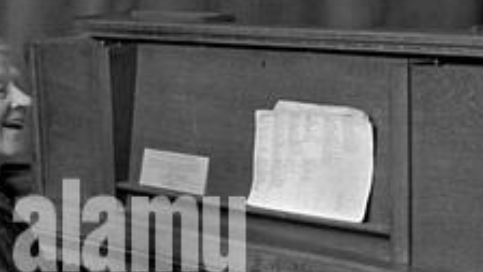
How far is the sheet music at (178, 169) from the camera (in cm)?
319.5
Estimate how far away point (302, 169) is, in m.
2.857
